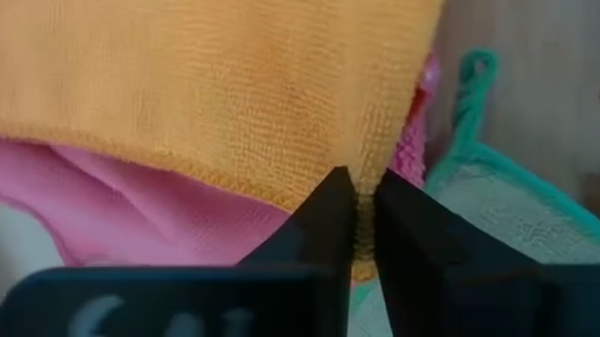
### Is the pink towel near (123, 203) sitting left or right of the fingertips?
left

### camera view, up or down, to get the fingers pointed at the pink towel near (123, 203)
down

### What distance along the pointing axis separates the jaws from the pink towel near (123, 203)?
approx. 4.3cm

